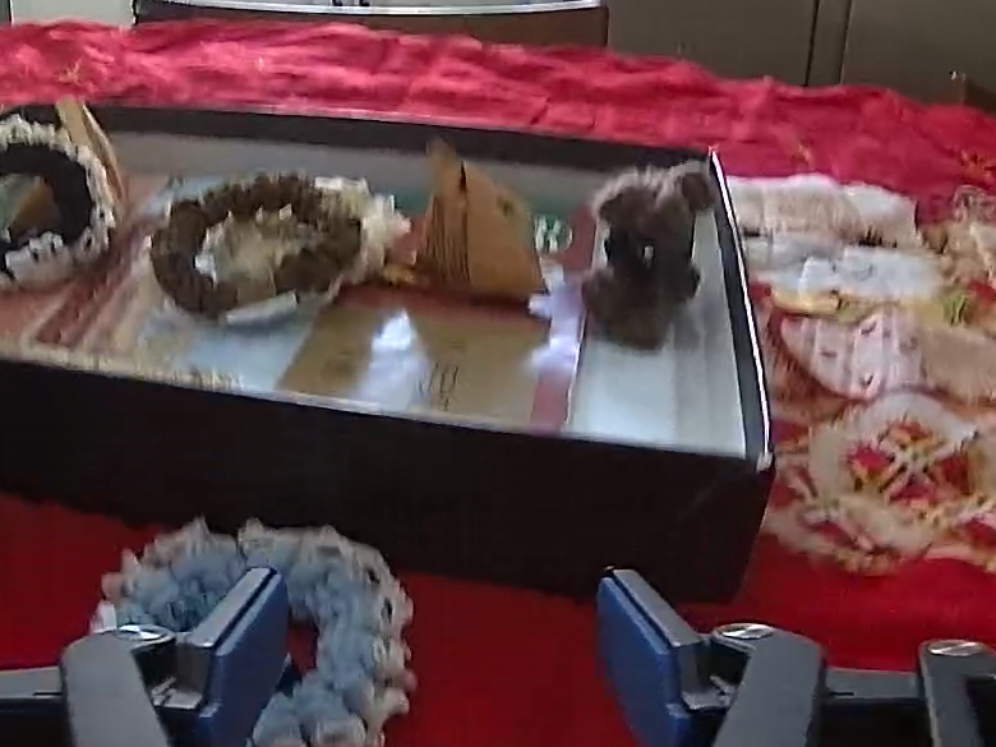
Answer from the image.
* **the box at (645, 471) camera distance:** 18.9 cm
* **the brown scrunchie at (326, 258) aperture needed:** 6.8 cm
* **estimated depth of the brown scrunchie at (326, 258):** 29.8 cm
